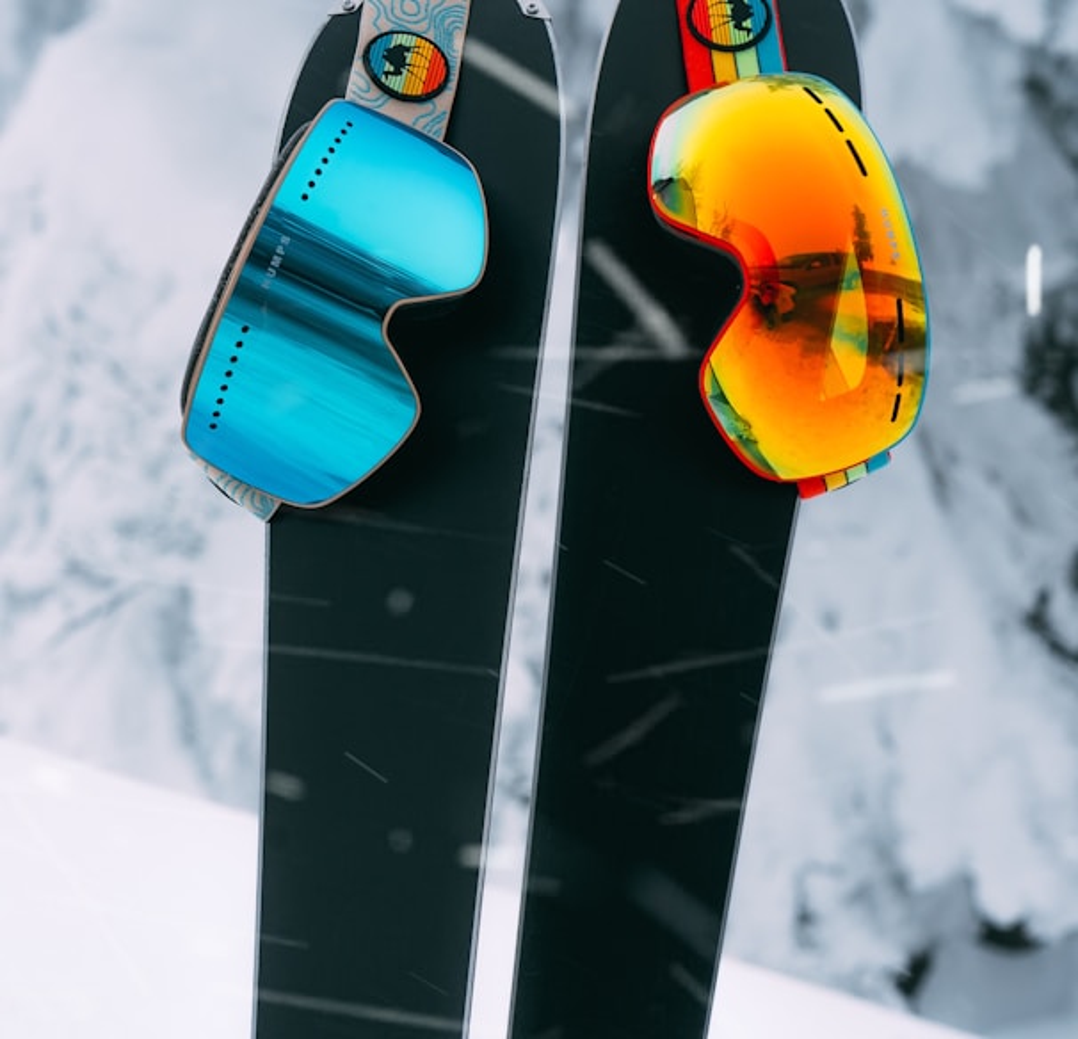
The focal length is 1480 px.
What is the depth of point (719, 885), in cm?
67.9
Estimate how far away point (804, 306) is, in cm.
59.9
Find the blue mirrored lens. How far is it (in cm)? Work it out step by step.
Pixel: (329, 305)
Edge pixels: (255, 486), (408, 130)
Span in pixels = √((408 - 255)² + (486 - 130)²) = 387 px
Physical span ≈ 15.5 cm
Distance from the camera = focal length × physical span / span in pixels = 1480 × 15.5 / 387 = 59.3 cm
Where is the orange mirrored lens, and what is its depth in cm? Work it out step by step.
Pixel: (801, 271)
Edge pixels: (751, 79), (847, 467)
Span in pixels = √((847 - 751)² + (467 - 79)²) = 400 px
Physical span ≈ 16.3 cm
Distance from the camera = focal length × physical span / span in pixels = 1480 × 16.3 / 400 = 60.3 cm
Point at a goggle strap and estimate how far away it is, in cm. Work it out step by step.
Pixel: (842, 477)
Edge pixels: (799, 493), (890, 458)
Span in pixels = √((890 - 799)² + (493 - 458)²) = 97 px
Physical span ≈ 4.2 cm
Distance from the camera = focal length × physical span / span in pixels = 1480 × 4.2 / 97 = 64.1 cm
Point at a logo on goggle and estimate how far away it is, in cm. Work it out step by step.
Pixel: (406, 66)
Edge pixels: (367, 48), (445, 82)
Span in pixels = √((445 - 367)² + (82 - 48)²) = 85 px
Physical span ≈ 3.8 cm
Distance from the camera = focal length × physical span / span in pixels = 1480 × 3.8 / 85 = 66.2 cm
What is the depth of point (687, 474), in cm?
66.8
